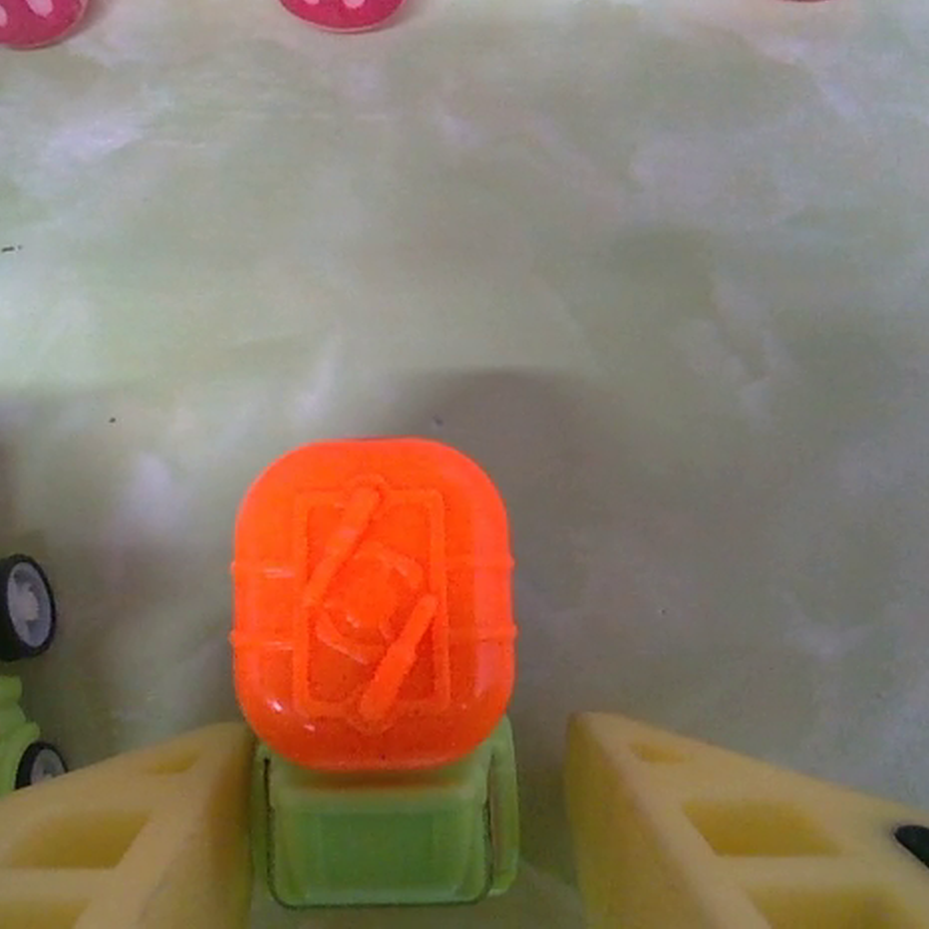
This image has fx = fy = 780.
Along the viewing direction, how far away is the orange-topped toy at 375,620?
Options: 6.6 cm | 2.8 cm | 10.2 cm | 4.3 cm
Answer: 6.6 cm
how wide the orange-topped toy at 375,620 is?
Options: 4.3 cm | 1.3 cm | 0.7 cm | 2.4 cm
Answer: 2.4 cm
